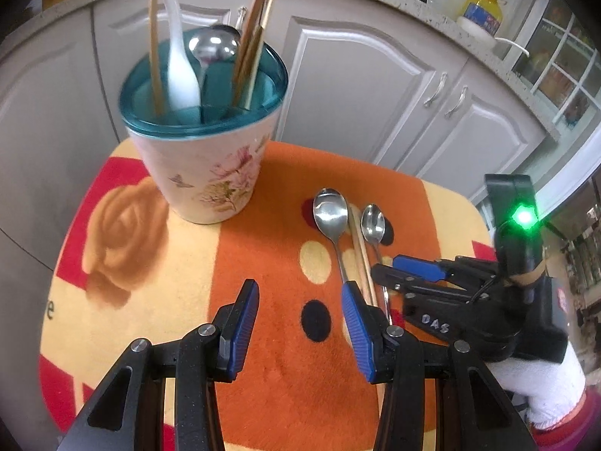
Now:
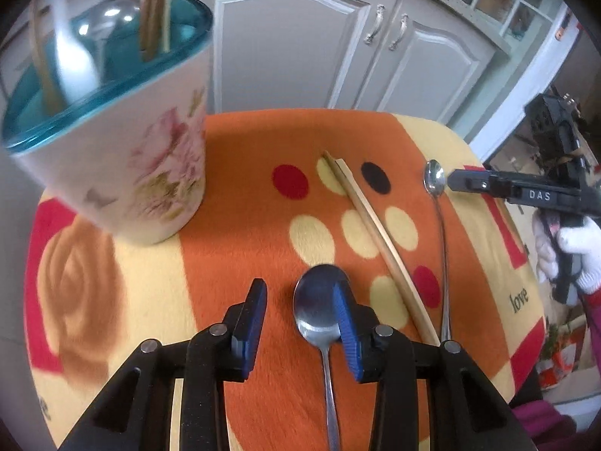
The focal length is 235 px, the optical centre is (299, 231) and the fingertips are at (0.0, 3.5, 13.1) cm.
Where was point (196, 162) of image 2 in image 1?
[250, 180]
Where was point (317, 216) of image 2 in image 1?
[325, 245]
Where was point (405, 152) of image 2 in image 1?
[419, 217]
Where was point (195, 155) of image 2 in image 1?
[252, 175]
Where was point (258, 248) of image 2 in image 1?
[274, 253]
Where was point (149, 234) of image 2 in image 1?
[201, 216]
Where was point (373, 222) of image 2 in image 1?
[364, 264]
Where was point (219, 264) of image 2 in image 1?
[242, 255]
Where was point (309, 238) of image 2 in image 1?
[313, 258]
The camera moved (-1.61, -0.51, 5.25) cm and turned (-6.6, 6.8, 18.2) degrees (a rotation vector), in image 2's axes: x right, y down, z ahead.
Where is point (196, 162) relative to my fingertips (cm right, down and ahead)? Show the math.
Match in image 1: (250, 180)
Lens distortion: too large to triangulate
Depth ≈ 12.0 cm
Right of the camera ≈ -5.8 cm
Down from the camera ≈ -3.9 cm
Offset = (right, down, depth) - fingertips = (-5.8, -3.9, 12.0) - (0.0, 3.5, 13.1) = (-5.8, -7.4, -1.1) cm
Would closing now pinch that exact spot? no
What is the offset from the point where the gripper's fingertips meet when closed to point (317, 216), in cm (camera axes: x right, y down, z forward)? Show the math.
Match in image 1: (325, 245)
Lens distortion: small
Without the rotation = (325, 245) rotated by (6.6, -6.8, -18.2) degrees = (296, 214)
Disparity in x = 296 - 317 = -21 px
Pixels from centre = 296 - 299 = -3 px
Depth = (focal length × move right - pixels from centre × move ahead) / disparity = (235 × (-1.61) - (-3) × 5.25) / (-21) = (-378.35 - (-15.75)) / (-21) = -362.6 / (-21) = 17.3 cm
Right of the camera = (x - centre x) × depth / focal length = (317 - 299) × 17.3 / 235 = 1.3 cm
Down from the camera = (y - centre y) × depth / focal length = (216 - 231) × 17.3 / 235 = -1.1 cm
Offset = (right, down, depth) - fingertips = (1.3, -1.1, 17.3) - (0.0, 3.5, 13.1) = (1.3, -4.6, 4.2) cm
Would closing now pinch that exact spot? no
